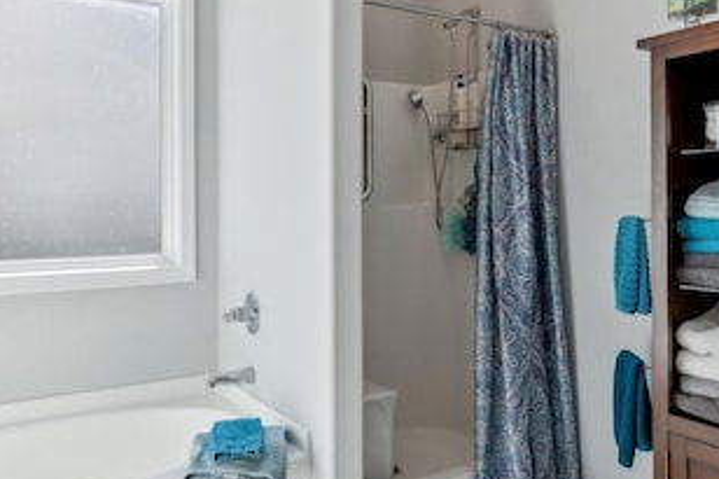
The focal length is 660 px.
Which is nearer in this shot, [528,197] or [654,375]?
[654,375]

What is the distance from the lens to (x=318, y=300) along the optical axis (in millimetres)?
2026

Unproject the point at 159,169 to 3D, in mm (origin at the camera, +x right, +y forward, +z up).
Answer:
(-829, 2755, 293)

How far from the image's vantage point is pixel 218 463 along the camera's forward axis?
77.1 inches

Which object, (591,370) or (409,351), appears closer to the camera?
(591,370)

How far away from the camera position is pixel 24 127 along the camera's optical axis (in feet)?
8.17

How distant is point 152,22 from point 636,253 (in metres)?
2.08

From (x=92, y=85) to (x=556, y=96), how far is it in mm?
1841

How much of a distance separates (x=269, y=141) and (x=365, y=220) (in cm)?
77

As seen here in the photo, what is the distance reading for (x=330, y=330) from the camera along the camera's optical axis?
197 centimetres

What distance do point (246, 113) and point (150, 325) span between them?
3.12ft

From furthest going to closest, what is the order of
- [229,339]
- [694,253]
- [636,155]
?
1. [229,339]
2. [636,155]
3. [694,253]

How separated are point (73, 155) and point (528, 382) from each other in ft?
6.40

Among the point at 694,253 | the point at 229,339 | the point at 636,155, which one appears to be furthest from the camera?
the point at 229,339

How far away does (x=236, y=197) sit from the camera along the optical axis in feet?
8.58

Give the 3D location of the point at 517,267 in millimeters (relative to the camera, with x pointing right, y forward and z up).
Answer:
(593, 2456, -104)

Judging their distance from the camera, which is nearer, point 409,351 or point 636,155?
point 636,155

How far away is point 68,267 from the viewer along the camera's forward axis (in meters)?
2.57

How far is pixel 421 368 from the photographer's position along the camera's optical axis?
10.3 feet

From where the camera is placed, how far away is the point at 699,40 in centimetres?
162

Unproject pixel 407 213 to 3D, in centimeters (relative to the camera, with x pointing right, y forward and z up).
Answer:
(22, 304, 12)

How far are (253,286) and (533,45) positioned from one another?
141 centimetres

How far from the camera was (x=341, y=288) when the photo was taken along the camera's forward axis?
197 cm
